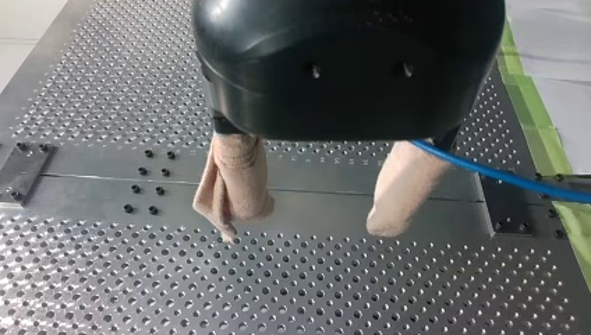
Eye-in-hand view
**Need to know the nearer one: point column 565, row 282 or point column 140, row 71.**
Point column 565, row 282.

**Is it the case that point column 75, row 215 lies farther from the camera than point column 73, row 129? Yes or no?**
No.

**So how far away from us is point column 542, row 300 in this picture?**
Roughly 18.6 inches.

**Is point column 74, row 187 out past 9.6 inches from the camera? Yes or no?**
Yes.

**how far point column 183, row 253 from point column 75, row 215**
Roughly 5.7 inches.

